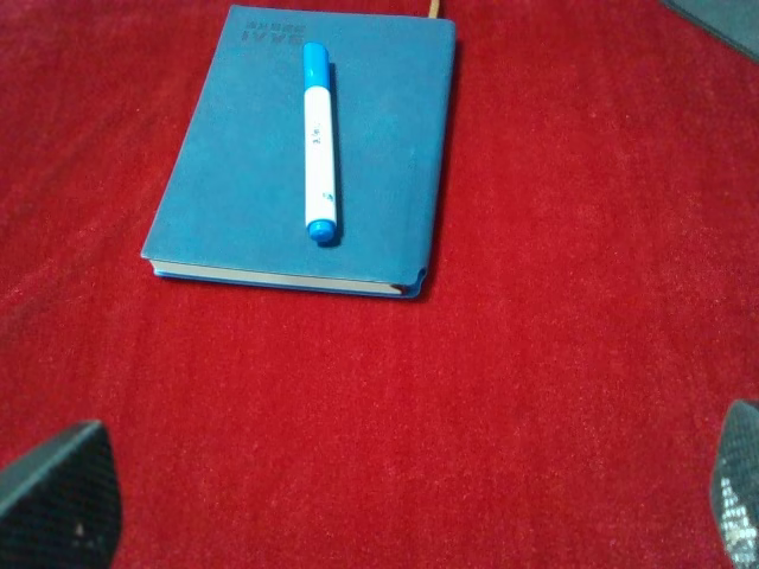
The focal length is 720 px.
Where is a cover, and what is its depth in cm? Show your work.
Position in the image: (391, 154)
Opposite edges: (186, 136), (441, 162)
Span in the image = sqrt((441 - 186)^2 + (162 - 136)^2) = 256 px
Physical span: about 15.1 cm
Distance = focal length * physical span / span in the image = 720 * 15.1 / 256 = 42.5 cm
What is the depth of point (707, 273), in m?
0.385
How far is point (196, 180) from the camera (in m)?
0.408
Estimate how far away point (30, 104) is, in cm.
46.5
